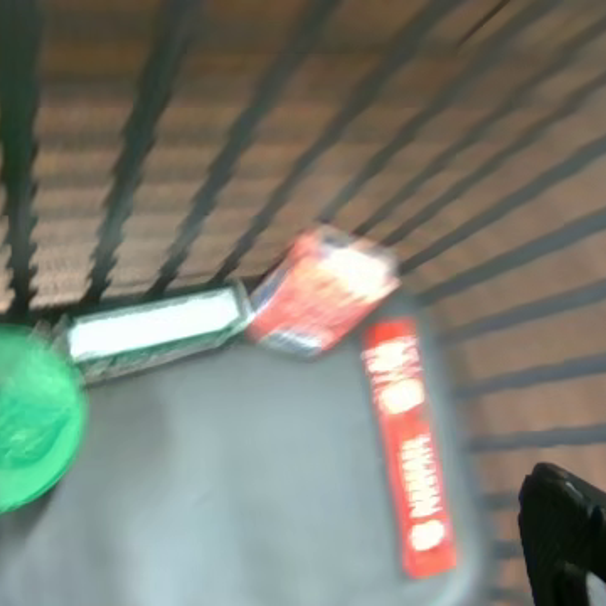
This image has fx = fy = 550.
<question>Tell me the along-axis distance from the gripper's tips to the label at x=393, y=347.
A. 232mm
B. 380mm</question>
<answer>A</answer>
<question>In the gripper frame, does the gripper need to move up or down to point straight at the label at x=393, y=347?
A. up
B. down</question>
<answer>B</answer>
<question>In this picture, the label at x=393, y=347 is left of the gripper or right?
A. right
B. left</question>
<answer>A</answer>
